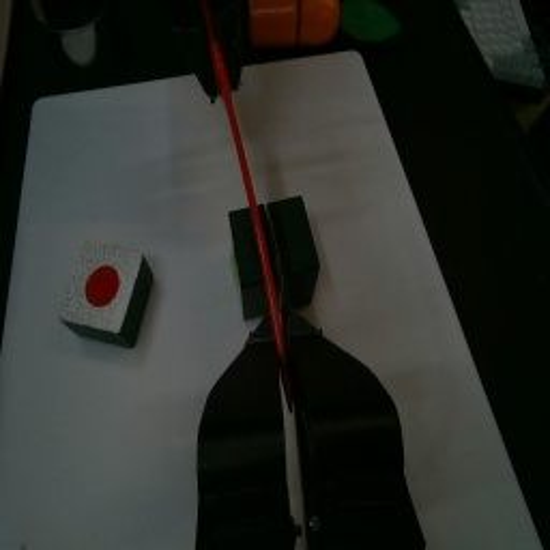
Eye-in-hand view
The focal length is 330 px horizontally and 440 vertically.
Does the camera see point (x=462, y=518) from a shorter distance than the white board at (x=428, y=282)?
yep

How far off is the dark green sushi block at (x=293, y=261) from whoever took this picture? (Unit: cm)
approx. 16.9 centimetres

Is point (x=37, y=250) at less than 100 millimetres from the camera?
nope

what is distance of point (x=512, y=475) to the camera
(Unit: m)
approx. 0.170 metres

